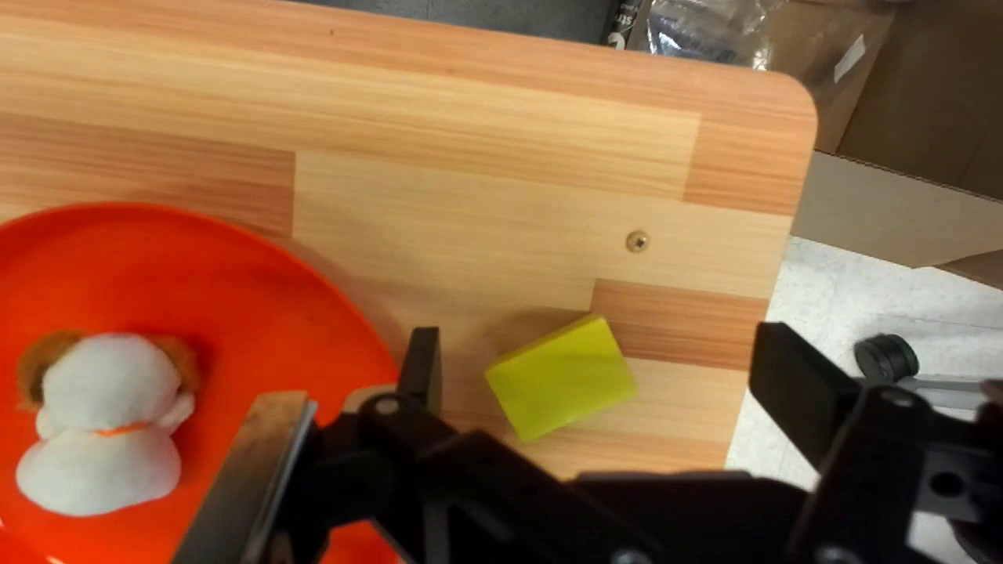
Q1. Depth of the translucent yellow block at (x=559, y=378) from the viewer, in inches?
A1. About 7.8 inches.

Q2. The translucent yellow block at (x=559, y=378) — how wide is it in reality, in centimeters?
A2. roughly 3.1 centimeters

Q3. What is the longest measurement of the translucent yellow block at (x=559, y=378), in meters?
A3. around 0.045 meters

